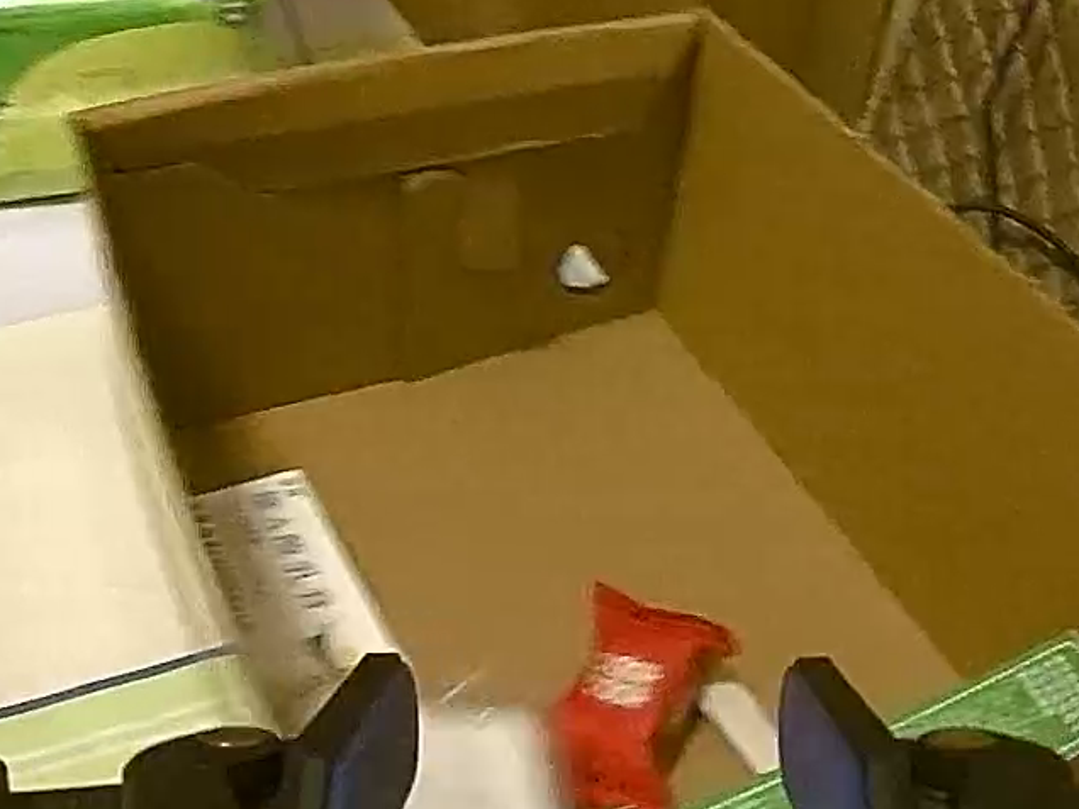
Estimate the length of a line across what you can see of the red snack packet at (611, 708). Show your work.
Actual size ≈ 3.5 cm
Opposite edges: (565, 692), (685, 735)
Apparent size = √((685 - 565)² + (735 - 692)²) = 127 px
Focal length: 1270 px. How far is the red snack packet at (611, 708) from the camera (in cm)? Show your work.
Depth = focal length × actual size / apparent size = 1270 × 3.5 / 127 = 35.0 cm
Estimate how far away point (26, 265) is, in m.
0.467
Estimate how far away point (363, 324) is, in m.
0.416
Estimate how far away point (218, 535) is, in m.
0.346
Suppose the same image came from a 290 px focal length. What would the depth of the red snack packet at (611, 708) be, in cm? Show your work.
Depth = focal length × actual size / apparent size = 290 × 3.5 / 127 = 8.0 cm
